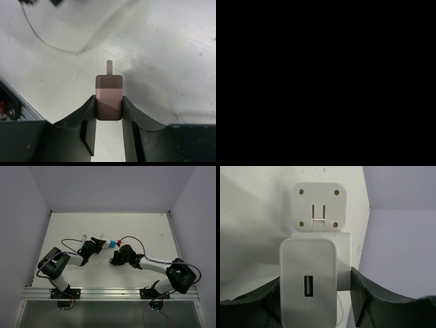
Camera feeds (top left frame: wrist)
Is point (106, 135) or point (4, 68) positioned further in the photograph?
point (4, 68)

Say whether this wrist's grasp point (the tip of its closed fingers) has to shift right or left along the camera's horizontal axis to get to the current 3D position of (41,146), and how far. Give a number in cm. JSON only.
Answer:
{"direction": "left", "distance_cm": 1.6}

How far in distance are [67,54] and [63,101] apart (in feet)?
0.298

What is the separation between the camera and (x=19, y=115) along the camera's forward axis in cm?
34.6

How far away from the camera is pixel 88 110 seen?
95 millimetres

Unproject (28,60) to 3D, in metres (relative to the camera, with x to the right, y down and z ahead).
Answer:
(-0.181, -0.051, 0.290)

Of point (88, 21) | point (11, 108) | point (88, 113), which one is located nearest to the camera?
point (88, 113)

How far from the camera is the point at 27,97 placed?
0.322m

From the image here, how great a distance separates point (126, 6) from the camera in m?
0.166

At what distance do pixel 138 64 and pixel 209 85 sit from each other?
80 millimetres

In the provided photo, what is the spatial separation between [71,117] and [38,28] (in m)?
0.244

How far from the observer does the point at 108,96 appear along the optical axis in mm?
127

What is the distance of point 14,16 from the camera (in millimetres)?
287

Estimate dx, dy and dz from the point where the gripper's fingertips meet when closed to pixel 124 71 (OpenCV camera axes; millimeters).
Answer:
(21, -33, 34)

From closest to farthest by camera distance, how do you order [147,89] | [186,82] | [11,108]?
[186,82] → [147,89] → [11,108]

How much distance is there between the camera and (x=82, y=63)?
0.715ft

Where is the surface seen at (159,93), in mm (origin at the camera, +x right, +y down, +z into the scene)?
(61, 13, 166)

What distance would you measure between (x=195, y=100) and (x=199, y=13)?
0.300 ft

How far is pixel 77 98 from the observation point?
0.237 metres

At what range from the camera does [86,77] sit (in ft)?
0.715

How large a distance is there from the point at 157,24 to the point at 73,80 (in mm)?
158

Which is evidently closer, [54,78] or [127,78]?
[127,78]

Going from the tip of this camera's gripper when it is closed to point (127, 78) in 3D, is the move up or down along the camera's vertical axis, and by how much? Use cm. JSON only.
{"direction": "up", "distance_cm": 2.5}

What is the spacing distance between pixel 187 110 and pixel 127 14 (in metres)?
0.139

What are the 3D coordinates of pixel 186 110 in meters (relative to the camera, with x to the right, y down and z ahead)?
(0.089, 0.032, 0.154)

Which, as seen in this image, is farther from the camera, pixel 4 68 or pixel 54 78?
pixel 4 68

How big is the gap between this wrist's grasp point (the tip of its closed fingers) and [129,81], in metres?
0.048
